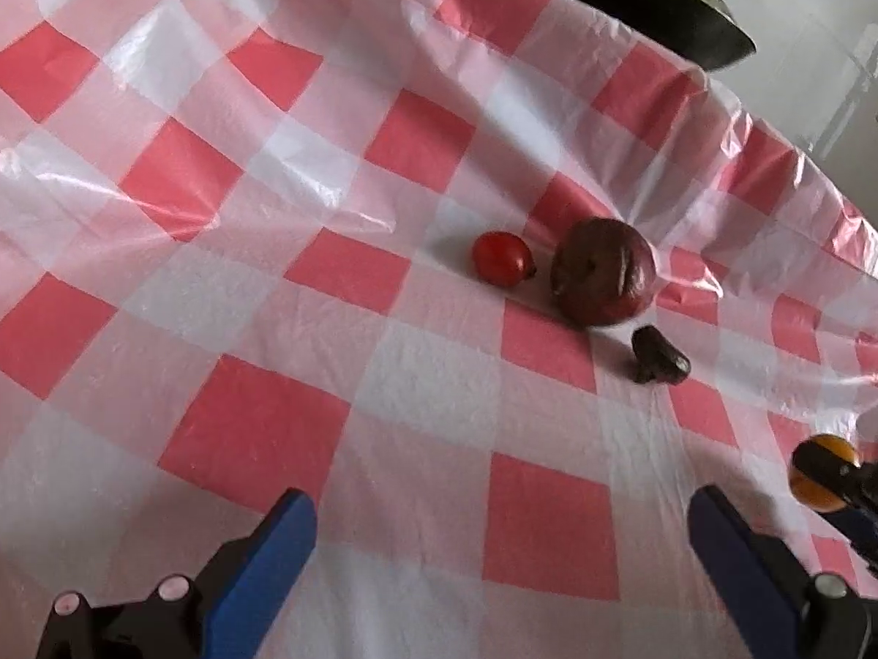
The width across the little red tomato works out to 0.034 m.
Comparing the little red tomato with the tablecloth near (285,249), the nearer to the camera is the tablecloth.
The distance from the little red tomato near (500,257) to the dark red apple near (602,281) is 0.059 m.
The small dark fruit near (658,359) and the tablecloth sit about 0.212 m from each other.
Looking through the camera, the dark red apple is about 0.241 m away.
